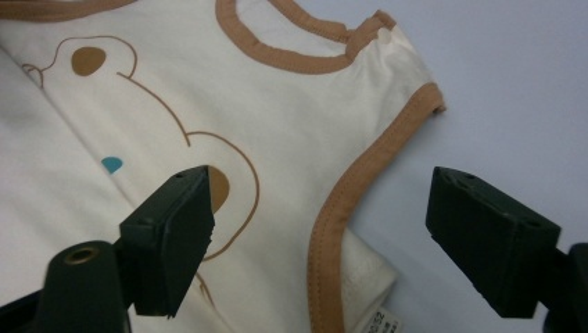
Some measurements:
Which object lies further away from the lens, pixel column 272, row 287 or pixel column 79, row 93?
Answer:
Pixel column 79, row 93
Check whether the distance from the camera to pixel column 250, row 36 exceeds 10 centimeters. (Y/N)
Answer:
Y
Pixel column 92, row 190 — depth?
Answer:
15.0 centimeters
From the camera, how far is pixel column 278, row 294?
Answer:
12.4 centimeters
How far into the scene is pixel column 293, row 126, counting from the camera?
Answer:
15.6 centimeters
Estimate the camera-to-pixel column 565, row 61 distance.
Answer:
15.9 centimeters
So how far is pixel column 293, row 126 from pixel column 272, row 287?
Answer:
7.8 centimeters
